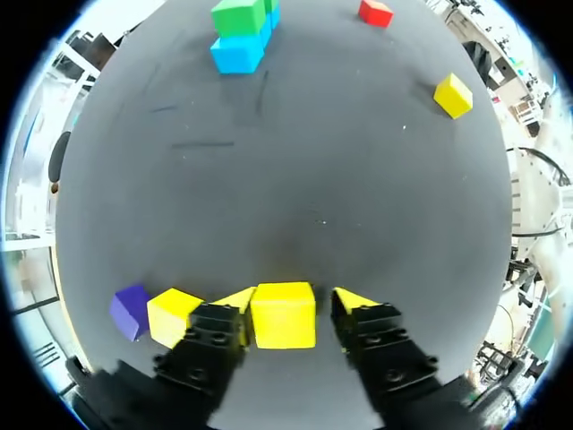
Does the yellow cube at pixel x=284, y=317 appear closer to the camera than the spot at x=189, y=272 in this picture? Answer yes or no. Yes
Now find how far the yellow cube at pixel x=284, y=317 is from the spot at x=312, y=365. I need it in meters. Roughly 0.070 m in a straight line.
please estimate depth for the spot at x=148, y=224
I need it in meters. Roughly 0.106 m.
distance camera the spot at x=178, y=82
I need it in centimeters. Looks like 10.9 cm.
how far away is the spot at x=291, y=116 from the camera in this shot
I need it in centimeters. Close to 11.1 cm.
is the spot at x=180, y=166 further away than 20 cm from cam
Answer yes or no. No
